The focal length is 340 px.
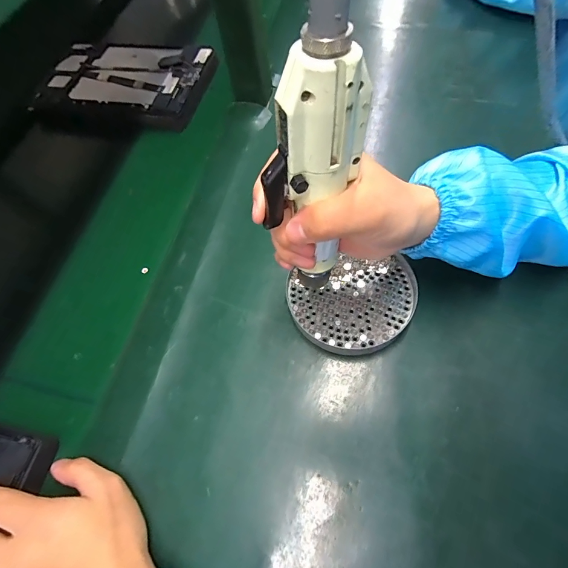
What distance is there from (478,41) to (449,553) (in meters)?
0.62

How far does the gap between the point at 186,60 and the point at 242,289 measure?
373mm

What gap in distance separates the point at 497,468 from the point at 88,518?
289mm

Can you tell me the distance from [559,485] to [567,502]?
0.033 ft

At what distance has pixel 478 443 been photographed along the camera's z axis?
0.844 feet

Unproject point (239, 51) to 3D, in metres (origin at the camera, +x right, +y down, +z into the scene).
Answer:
(-0.052, -0.271, 0.397)

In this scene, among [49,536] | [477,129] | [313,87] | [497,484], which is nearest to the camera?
[313,87]

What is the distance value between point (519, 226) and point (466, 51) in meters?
0.38

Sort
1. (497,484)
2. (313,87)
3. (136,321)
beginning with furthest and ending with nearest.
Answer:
(136,321)
(497,484)
(313,87)

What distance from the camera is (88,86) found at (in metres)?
0.48

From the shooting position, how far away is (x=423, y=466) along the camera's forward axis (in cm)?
25.6

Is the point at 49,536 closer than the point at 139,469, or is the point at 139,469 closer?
the point at 49,536

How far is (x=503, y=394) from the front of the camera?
270mm

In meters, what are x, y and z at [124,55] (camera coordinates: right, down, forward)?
(-0.237, -0.340, 0.507)

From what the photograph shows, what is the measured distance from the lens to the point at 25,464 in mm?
257

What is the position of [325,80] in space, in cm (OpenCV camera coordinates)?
(1.7, -8.1, 13.5)

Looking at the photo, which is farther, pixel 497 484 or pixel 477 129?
pixel 477 129

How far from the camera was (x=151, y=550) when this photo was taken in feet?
0.78

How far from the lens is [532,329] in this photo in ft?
0.95

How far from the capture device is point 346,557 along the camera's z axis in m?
0.24

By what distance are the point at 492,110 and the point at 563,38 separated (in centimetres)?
28.7

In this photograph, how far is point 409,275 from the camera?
31.0 centimetres

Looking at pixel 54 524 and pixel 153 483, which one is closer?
pixel 54 524
